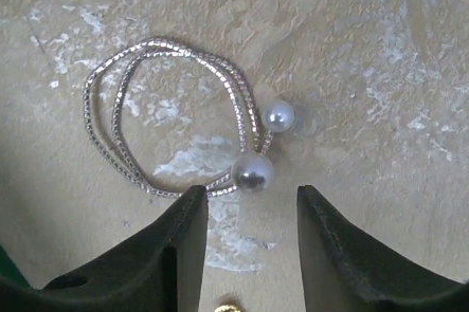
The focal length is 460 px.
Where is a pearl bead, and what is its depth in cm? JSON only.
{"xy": [252, 172], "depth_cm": 16.9}
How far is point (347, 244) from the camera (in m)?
0.094
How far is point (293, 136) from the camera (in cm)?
16.9
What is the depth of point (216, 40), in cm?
16.0
